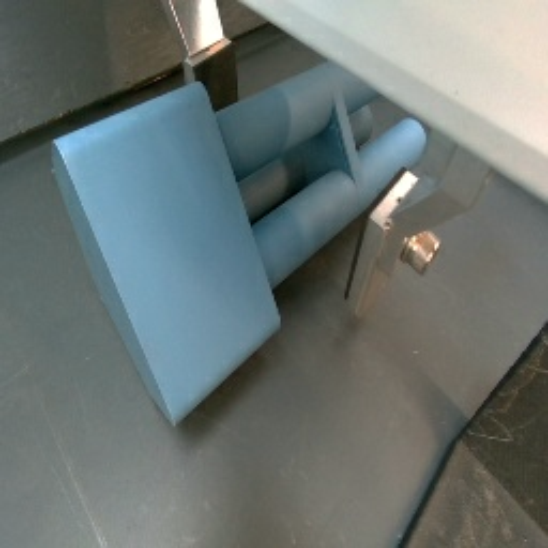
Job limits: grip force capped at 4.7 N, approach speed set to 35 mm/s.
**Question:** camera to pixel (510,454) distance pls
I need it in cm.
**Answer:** 10.7

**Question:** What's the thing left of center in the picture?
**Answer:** It's a blue part with a flat slab-like end joined to two parallel rounded bars.

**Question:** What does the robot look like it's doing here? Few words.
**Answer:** Positioning to grasp a part

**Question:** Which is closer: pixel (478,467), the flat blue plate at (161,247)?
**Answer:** flat blue plate at (161,247)

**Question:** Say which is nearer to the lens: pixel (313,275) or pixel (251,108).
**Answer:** pixel (251,108)

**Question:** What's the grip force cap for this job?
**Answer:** The grip force is capped at 4.7 N.

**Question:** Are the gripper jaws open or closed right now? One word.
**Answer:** Open

